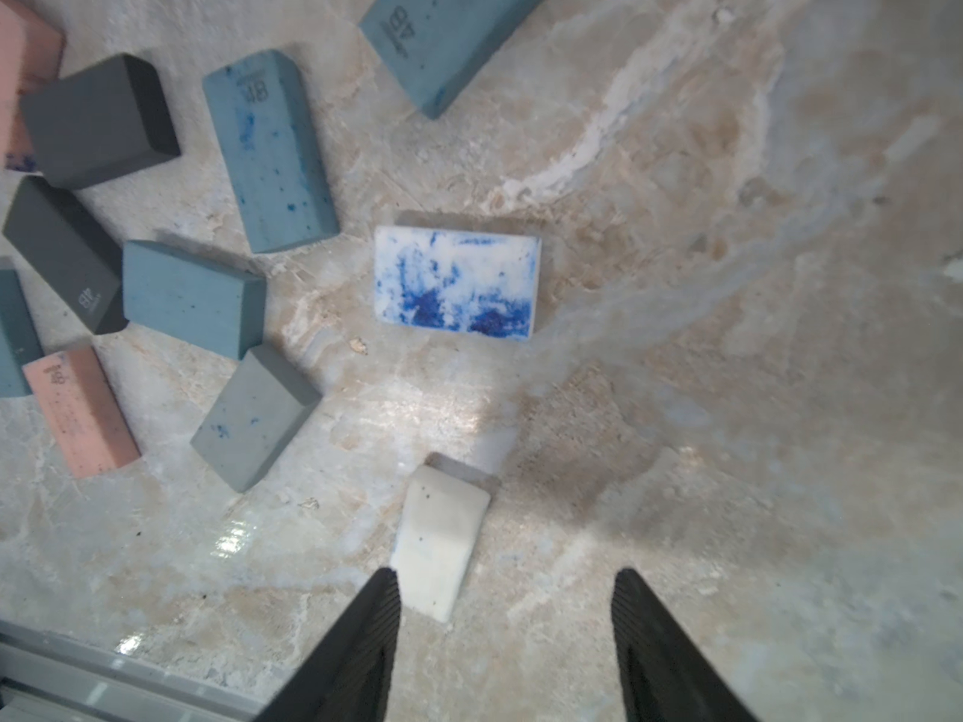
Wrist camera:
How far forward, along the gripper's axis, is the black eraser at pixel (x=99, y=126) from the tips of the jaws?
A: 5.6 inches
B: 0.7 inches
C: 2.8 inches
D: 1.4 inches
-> C
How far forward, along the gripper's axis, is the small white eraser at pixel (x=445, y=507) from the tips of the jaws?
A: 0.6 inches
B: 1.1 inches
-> B
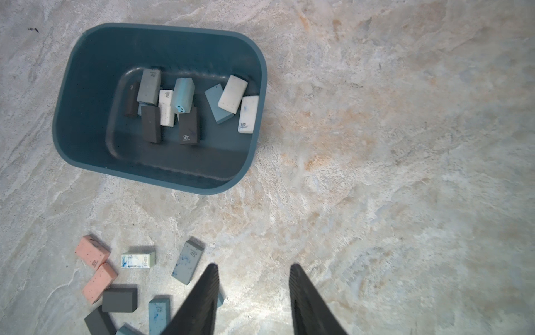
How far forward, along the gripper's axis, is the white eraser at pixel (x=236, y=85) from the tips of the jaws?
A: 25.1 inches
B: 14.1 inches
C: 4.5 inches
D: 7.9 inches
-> D
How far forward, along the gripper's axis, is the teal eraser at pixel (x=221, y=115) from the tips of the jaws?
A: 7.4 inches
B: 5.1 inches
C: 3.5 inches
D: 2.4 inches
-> A
